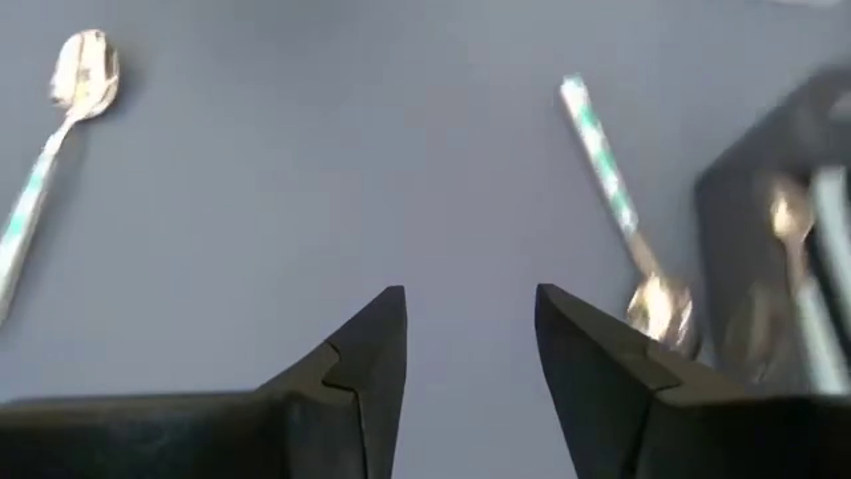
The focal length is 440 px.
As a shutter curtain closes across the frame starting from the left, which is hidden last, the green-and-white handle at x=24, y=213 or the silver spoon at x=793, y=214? The silver spoon.
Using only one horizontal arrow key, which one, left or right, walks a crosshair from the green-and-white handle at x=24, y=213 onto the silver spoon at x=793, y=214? Right.
